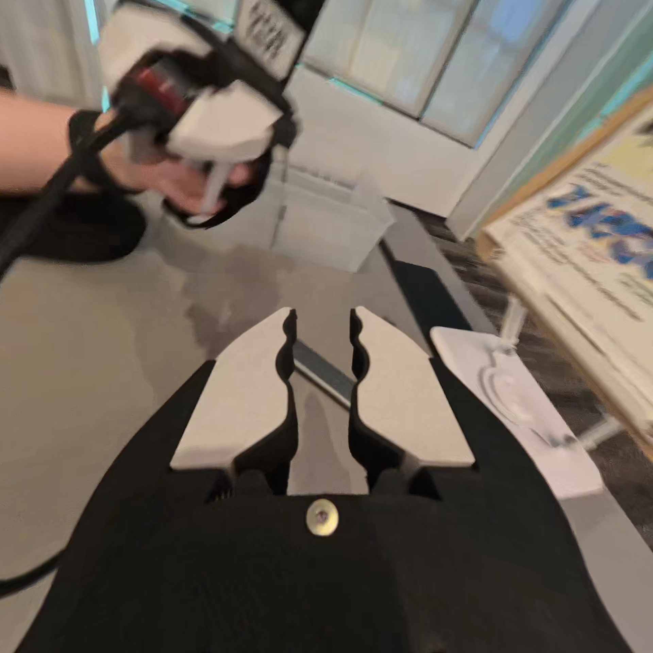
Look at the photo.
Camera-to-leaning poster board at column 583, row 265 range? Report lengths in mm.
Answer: 249
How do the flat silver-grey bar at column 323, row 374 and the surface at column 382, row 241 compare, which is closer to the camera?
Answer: flat silver-grey bar at column 323, row 374
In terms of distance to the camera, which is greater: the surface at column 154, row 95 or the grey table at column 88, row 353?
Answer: grey table at column 88, row 353
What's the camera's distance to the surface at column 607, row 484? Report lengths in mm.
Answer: 1377
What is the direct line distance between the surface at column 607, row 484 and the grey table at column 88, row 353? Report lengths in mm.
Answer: 2120
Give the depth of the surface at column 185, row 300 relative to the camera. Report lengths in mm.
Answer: 284
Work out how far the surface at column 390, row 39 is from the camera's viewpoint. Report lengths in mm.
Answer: 2127
